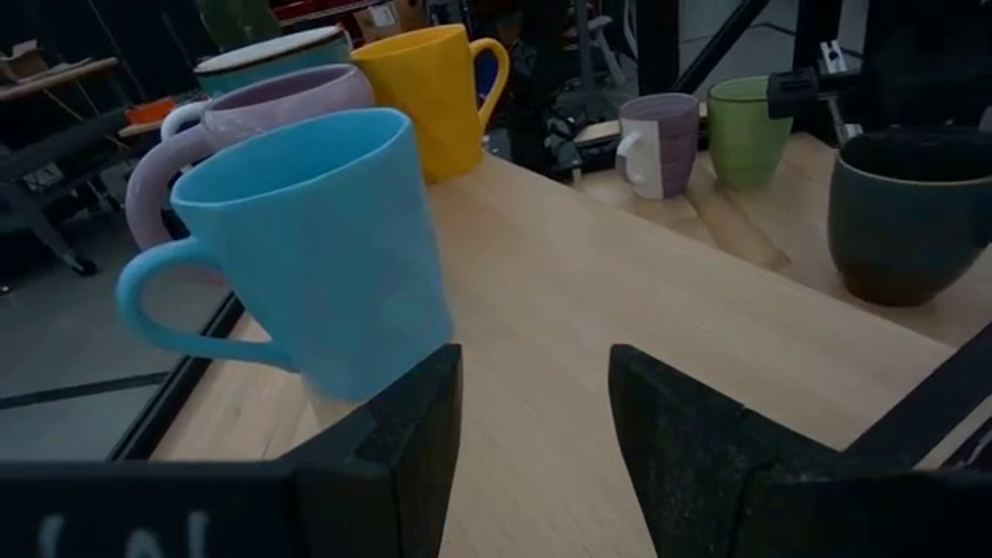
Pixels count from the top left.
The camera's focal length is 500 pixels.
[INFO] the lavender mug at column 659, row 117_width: 0.09 meters.
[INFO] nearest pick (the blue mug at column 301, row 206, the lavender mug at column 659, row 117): The blue mug.
